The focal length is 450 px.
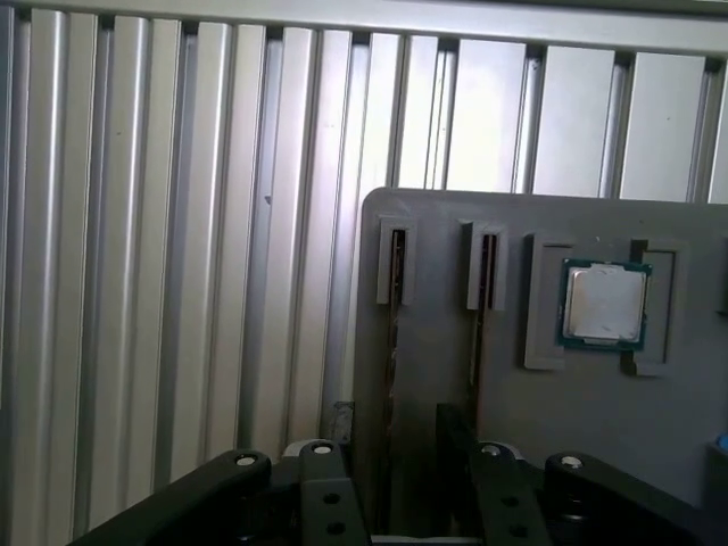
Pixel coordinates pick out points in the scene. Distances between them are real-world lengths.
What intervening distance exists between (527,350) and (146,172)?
192 mm

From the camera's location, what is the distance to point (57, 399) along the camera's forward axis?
0.717 ft

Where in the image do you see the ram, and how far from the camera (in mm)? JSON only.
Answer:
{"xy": [395, 267], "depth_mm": 192}

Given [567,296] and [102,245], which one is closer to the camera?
[567,296]

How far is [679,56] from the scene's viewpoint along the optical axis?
0.645ft

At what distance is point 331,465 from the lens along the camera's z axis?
0.105 metres

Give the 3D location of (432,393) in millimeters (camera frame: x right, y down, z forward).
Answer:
(31, 52, 202)

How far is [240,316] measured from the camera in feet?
0.697

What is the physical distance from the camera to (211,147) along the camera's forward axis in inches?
8.22

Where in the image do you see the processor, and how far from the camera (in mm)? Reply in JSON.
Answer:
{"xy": [605, 303], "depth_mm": 186}

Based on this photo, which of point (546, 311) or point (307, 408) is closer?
point (546, 311)

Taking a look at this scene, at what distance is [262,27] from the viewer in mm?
205

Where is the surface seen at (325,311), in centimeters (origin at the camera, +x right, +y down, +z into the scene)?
(-1.8, 1.6, 21.0)

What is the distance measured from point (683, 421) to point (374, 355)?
5.53 inches

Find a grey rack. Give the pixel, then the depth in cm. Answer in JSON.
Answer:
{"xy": [592, 432], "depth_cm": 20.0}

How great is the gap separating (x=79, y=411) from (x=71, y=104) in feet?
0.486

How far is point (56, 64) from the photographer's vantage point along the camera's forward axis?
210 millimetres

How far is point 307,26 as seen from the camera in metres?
0.205

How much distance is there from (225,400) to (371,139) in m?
0.141

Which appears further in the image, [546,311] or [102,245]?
[102,245]
